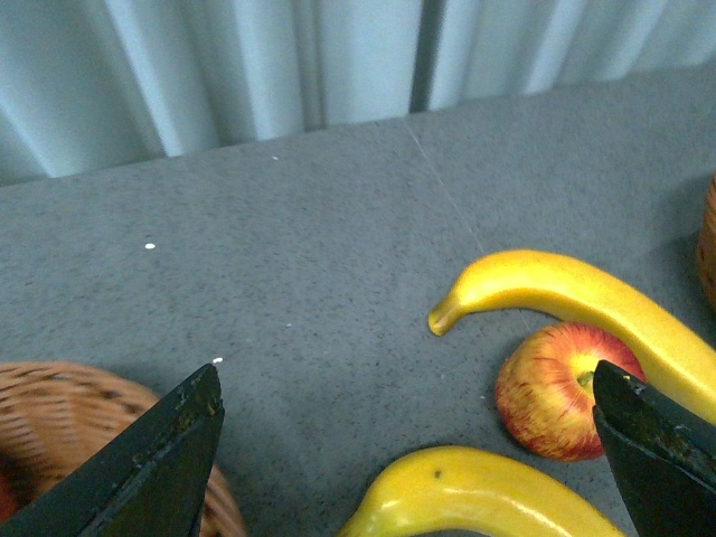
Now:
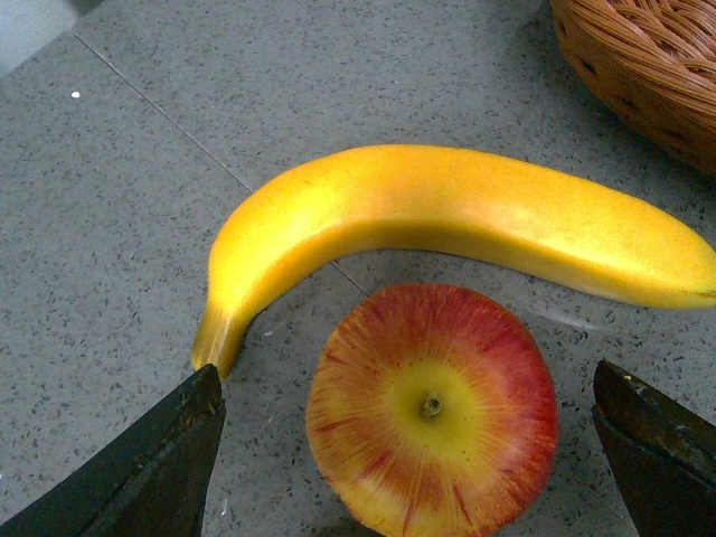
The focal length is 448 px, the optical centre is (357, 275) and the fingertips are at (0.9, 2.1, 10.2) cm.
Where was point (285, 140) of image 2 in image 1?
[511, 234]
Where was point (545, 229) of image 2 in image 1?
[659, 342]
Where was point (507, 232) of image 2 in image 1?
[636, 334]
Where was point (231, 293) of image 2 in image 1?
[467, 294]
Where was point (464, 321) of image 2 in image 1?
[617, 348]
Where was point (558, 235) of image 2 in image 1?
[665, 349]
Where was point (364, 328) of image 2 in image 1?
[568, 328]
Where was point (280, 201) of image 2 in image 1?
[519, 262]
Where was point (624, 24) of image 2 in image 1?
out of view
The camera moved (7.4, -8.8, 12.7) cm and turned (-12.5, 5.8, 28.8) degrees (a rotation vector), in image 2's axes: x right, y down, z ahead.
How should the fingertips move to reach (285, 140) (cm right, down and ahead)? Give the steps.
In image 1: (511, 234)
Lens distortion: small
With the camera's turn undone = (511, 234) rotated by (12.5, -5.8, -28.8) degrees = (407, 76)
Shift in x = 407 - 285 = 122 px
Pixels from centre = 407 - 357 = 50 px
Depth = (focal length * move right - pixels from centre * move ahead) / shift = (448 * 7.4 - 50 * 12.7) / 122 = (3315.2 - 635) / 122 = 2680.2 / 122 = 22.0 cm
Right of the camera = (x - centre x) * depth / focal length = (285 - 357) * 22.0 / 448 = -3.5 cm
Down from the camera = (y - centre y) * depth / focal length = (140 - 275) * 22.0 / 448 = -6.6 cm
Offset = (right, down, depth) - fingertips = (-3.5, -6.6, 22.0) - (0.9, 2.1, 10.2) = (-4.4, -8.7, 11.8) cm
Between the fingers? no
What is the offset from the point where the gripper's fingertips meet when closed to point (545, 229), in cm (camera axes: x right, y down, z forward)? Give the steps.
In image 1: (659, 342)
Lens distortion: small
With the camera's turn undone = (659, 342) rotated by (12.5, -5.8, -28.8) degrees = (577, 109)
Shift in y = 109 - 229 = -120 px
Pixels from centre = 109 - 275 = -166 px
Depth = (focal length * move down - pixels from centre * move ahead) / shift = (448 * (-8.8) - (-166) * 12.7) / (-120) = (-3942.4 - (-2108.2)) / (-120) = -1834.2 / (-120) = 15.3 cm
Right of the camera = (x - centre x) * depth / focal length = (545 - 357) * 15.3 / 448 = 6.4 cm
Down from the camera = (y - centre y) * depth / focal length = (229 - 275) * 15.3 / 448 = -1.6 cm
Offset = (right, down, depth) - fingertips = (6.4, -1.6, 15.3) - (0.9, 2.1, 10.2) = (5.5, -3.7, 5.1) cm
Between the fingers? no
